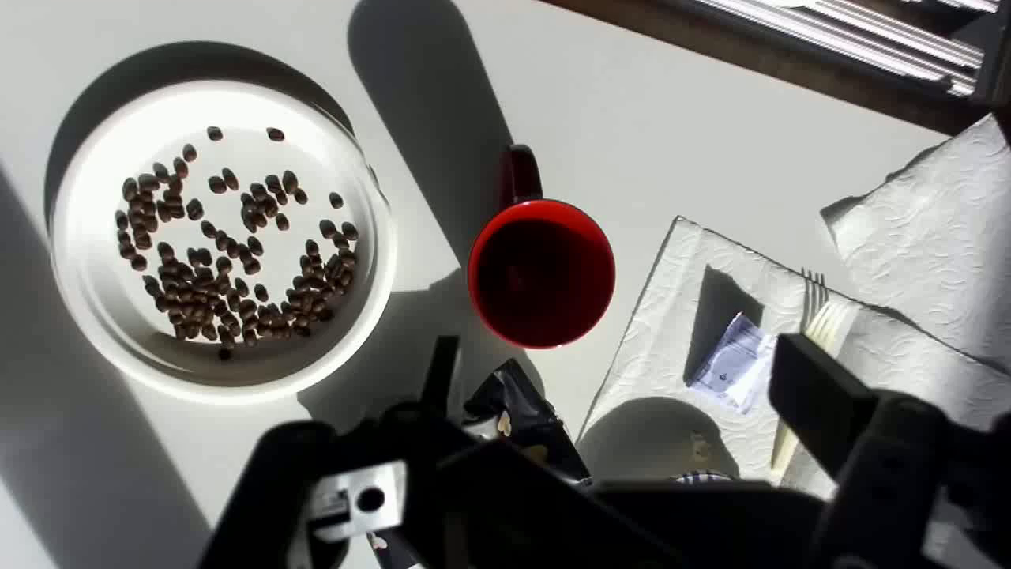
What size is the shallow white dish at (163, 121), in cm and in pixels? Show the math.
True span ≈ 22.3 cm
Opposite edges: (71, 314), (372, 171)
Span in the image = √((372 − 71)² + (314 − 171)²) = 333 px
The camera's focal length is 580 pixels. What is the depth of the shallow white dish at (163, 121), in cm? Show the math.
Distance from the camera = focal length × true span / span in the image = 580 × 22.3 / 333 = 38.8 cm
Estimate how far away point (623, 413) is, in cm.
46.6
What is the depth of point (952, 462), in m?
0.110
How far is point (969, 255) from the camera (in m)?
0.495
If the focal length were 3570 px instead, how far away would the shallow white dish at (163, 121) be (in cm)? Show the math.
Distance from the camera = focal length × true span / span in the image = 3570 × 22.3 / 333 = 239.1 cm
